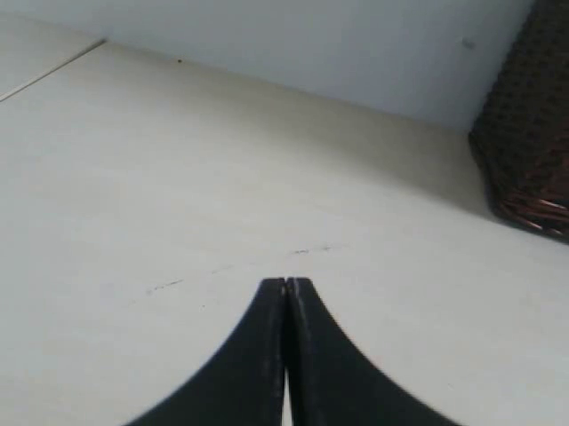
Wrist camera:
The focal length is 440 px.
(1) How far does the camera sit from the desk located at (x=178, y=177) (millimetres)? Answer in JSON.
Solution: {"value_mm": 428}
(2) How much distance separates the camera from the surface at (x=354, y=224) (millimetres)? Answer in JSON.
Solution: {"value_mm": 420}
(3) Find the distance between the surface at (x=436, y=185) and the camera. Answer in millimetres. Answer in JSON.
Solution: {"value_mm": 512}
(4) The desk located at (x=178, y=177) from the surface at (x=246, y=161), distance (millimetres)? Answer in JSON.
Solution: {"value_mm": 80}
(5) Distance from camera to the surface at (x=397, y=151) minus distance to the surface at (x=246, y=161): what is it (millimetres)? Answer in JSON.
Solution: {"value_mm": 87}
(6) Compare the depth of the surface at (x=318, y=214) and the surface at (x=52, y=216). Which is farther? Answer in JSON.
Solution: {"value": "surface at (x=318, y=214)"}
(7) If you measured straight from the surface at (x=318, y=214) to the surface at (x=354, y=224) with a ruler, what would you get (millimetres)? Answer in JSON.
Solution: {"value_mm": 35}
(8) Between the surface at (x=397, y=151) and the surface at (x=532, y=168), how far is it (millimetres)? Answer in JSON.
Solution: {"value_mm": 161}
